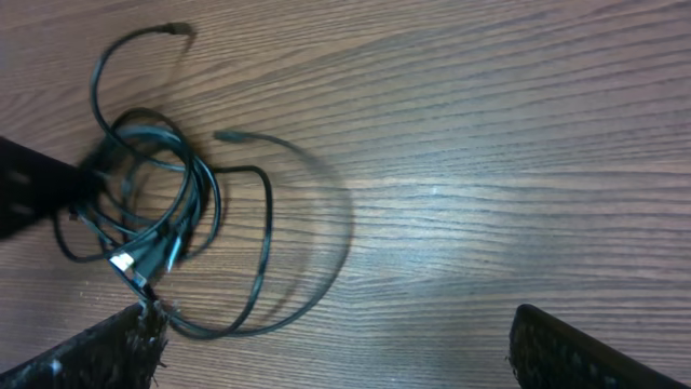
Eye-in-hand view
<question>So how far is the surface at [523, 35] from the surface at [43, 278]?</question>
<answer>I'd say 47.5 cm.</answer>
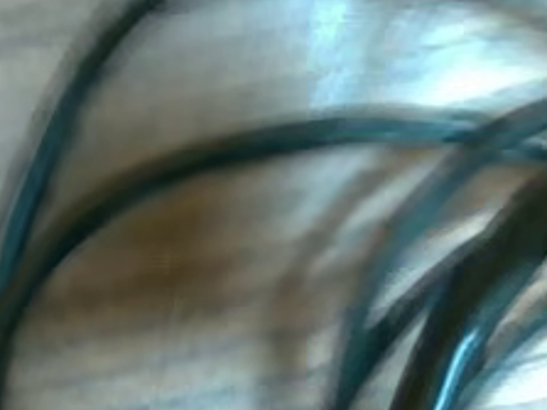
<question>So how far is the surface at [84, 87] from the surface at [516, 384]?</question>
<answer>I'd say 8.1 cm.</answer>
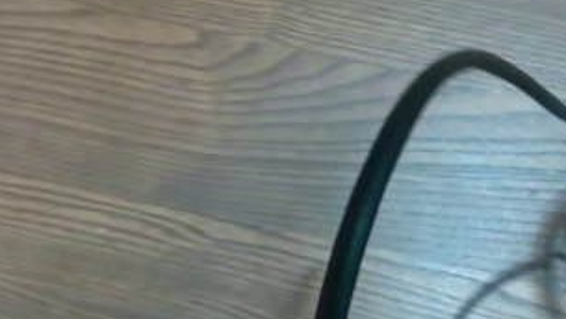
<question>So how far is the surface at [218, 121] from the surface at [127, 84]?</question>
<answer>I'd say 6.8 cm.</answer>
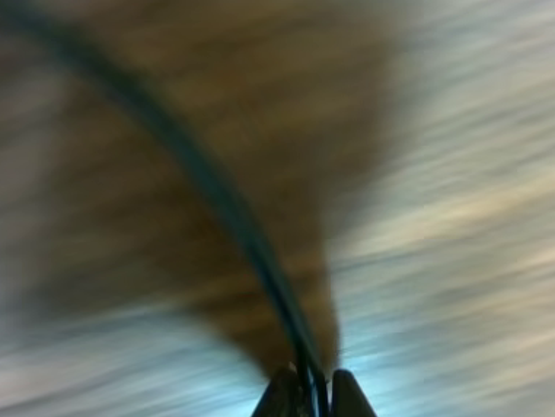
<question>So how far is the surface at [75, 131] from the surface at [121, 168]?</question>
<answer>I'd say 0.9 cm.</answer>
